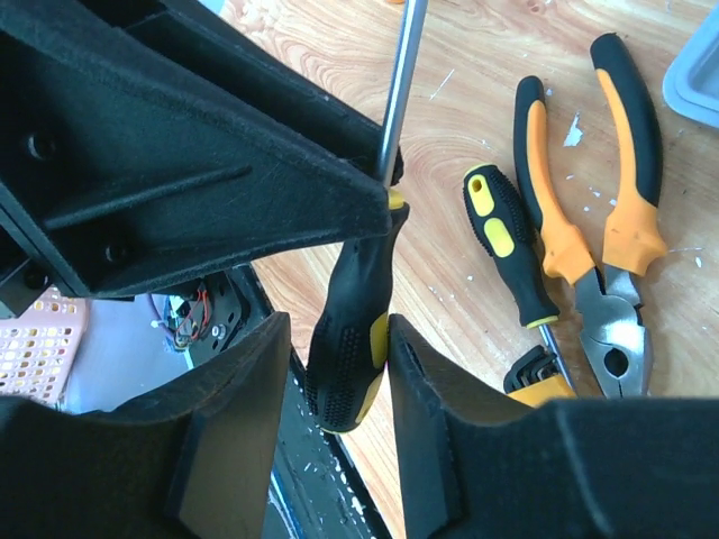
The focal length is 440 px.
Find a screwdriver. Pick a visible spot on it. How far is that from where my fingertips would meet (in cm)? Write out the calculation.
Where the fingertips would meet: pixel (337, 324), depth ~ 14.9 cm
Screwdriver: pixel (502, 229), depth ~ 20.2 cm
Forward = object depth - fingertip depth = 20.2 - 14.9 = 5.3 cm
Right of the fingertips ~ 7.4 cm
Down from the fingertips ~ -3.7 cm
Straight-line distance = sqrt(forward**2 + right**2 + down**2) = sqrt(5.3**2 + 7.4**2 + (-3.7)**2) = 9.8 cm
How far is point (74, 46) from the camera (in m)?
0.079
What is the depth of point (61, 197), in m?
0.102
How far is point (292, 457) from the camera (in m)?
0.320
